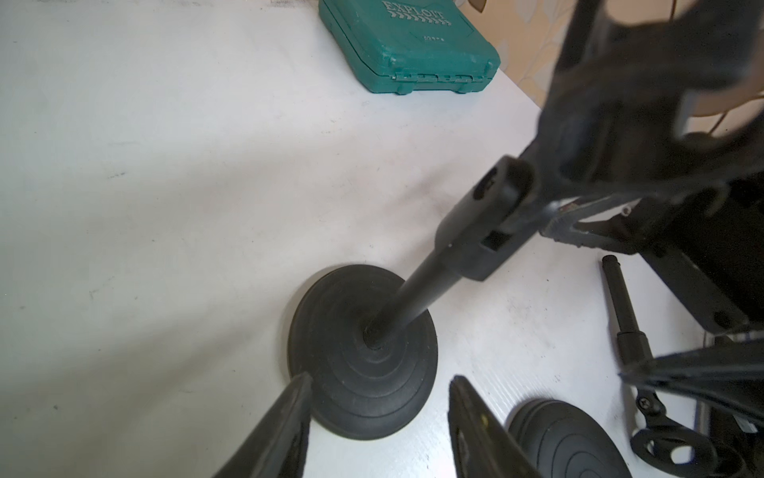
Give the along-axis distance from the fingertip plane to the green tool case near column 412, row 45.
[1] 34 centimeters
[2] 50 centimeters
[1] 34 centimeters
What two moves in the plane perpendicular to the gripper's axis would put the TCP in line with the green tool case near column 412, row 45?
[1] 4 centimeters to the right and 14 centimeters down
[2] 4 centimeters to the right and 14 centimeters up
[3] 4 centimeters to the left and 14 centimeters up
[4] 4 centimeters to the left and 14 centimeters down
[2] 4 centimeters to the right and 14 centimeters up
